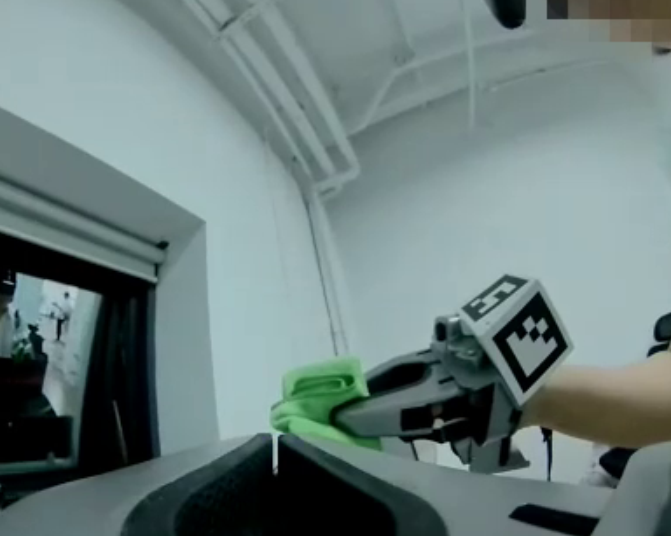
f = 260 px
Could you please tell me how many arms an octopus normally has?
An octopus normally has eight arms.
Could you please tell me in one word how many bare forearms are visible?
One
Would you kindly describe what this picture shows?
A person's arm reaches in from the right with a grey gripper device that carries black-and-white markers and holds a folded green cloth over a pale surface, in a white room with pipes overhead and a window.
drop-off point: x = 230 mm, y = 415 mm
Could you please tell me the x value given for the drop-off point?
The x value given for the drop-off point is 230 mm.
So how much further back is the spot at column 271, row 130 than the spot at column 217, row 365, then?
approx. 3.5 feet
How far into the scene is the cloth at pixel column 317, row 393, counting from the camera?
approx. 0.7 feet
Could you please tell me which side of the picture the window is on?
On the left side.
